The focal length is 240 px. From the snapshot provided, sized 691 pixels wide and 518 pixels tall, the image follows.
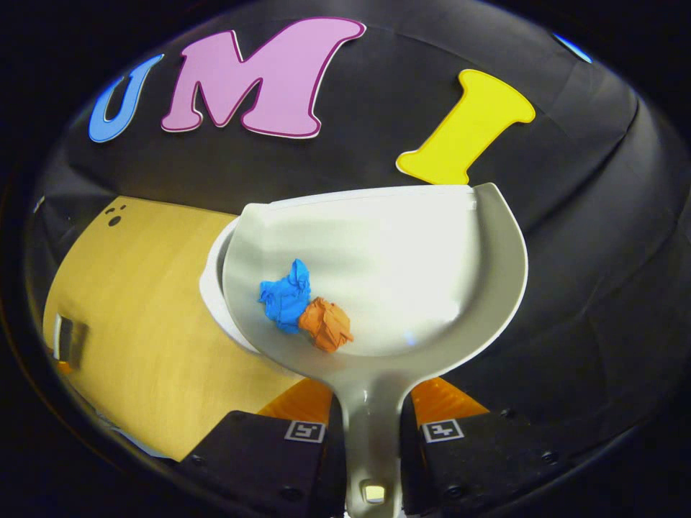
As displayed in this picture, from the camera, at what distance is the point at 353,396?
95mm

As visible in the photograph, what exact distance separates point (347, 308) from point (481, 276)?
94 mm

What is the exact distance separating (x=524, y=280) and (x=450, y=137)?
0.24m

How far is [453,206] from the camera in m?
0.16

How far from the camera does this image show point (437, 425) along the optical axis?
5.9cm

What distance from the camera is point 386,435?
6.9 centimetres

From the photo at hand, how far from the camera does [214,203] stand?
0.39 meters

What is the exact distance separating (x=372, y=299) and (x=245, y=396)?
0.31 m

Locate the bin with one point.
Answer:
[214,287]

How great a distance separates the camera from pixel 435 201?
0.16 m

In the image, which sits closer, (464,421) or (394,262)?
(464,421)

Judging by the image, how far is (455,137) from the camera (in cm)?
23.3

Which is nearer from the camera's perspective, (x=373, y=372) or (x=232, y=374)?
(x=373, y=372)

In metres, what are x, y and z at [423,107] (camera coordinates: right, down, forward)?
(0.082, -0.197, 0.196)

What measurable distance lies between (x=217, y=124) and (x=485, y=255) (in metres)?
0.35

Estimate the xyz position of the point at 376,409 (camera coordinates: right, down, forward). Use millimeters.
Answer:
(12, 80, 86)

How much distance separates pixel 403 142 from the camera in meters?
0.26

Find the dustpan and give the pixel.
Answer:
[412,244]

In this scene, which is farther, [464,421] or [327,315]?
[327,315]
